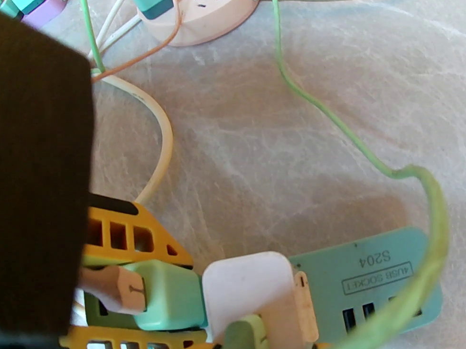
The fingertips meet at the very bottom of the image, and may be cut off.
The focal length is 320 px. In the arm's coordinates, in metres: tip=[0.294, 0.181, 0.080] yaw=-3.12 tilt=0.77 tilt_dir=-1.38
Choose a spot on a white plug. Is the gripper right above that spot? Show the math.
White plug: at (246, 285)
Where the gripper would land: (265, 348)
Gap right in the image ≈ -0.006 m
Gap up in the image ≈ 0.021 m
Image right, in the arm's axes = (cos(yaw), sin(yaw)) = (cos(-3.12), sin(-3.12)) = (-1.000, -0.022)
Image up, in the arm's axes = (-sin(yaw), cos(yaw)) = (0.022, -1.000)
Move = gap right × image right + gap up × image up = -0.006 × (-1.000, -0.022) + 0.021 × (0.022, -1.000) = (0.006, -0.021) m
New position = tip + move = (0.294, 0.181) + (0.006, -0.021) = (0.300, 0.160) m
Length of the move = √(0.006² + (-0.021)²) = 0.022 m
Lined up (within 0.02 m)? 0.022 ≥ 0.02, so no
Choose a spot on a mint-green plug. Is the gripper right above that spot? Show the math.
Mint-green plug: at (166, 294)
Where the gripper would land: (265, 348)
Gap right in the image ≈ -0.034 m
Gap up in the image ≈ 0.017 m
Image right, in the arm's axes = (cos(yaw), sin(yaw)) = (cos(-3.12), sin(-3.12)) = (-1.000, -0.022)
Image up, in the arm's axes = (-sin(yaw), cos(yaw)) = (0.022, -1.000)
Move = gap right × image right + gap up × image up = -0.034 × (-1.000, -0.022) + 0.017 × (0.022, -1.000) = (0.034, -0.016) m
New position = tip + move = (0.294, 0.181) + (0.034, -0.016) = (0.328, 0.165) m
Length of the move = √(0.034² + (-0.016)²) = 0.038 m
Lined up (within 0.02 m)? 0.038 ≥ 0.02, so no
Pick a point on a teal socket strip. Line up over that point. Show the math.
Teal socket strip: at (378, 280)
Where the gripper would land: (265, 348)
Gap right in the image ≈ 0.044 m
Gap up in the image ≈ 0.020 m
Image right, in the arm's axes = (cos(yaw), sin(yaw)) = (cos(-3.12), sin(-3.12)) = (-1.000, -0.022)
Image up, in the arm's axes = (-sin(yaw), cos(yaw)) = (0.022, -1.000)
Move = gap right × image right + gap up × image up = 0.044 × (-1.000, -0.022) + 0.020 × (0.022, -1.000) = (-0.044, -0.021) m
New position = tip + move = (0.294, 0.181) + (-0.044, -0.021) = (0.250, 0.160) m
Length of the move = √((-0.044)² + (-0.021)²) = 0.049 m
Lined up before moving (within 0.02 m)? 0.049 ≥ 0.02, so no
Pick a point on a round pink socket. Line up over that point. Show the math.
Round pink socket: at (203, 10)
Where the gripper would land: (265, 348)
Gap right in the image ≈ -0.049 m
Gap up in the image ≈ 0.199 m
Image right, in the arm's axes = (cos(yaw), sin(yaw)) = (cos(-3.12), sin(-3.12)) = (-1.000, -0.022)
Image up, in the arm's axes = (-sin(yaw), cos(yaw)) = (0.022, -1.000)
Move = gap right × image right + gap up × image up = -0.049 × (-1.000, -0.022) + 0.199 × (0.022, -1.000) = (0.053, -0.198) m
New position = tip + move = (0.294, 0.181) + (0.053, -0.198) = (0.347, -0.017) m
Length of the move = √(0.053² + (-0.198)²) = 0.205 m
Lined up before moving (within 0.02 m)? 0.205 ≥ 0.02, so no
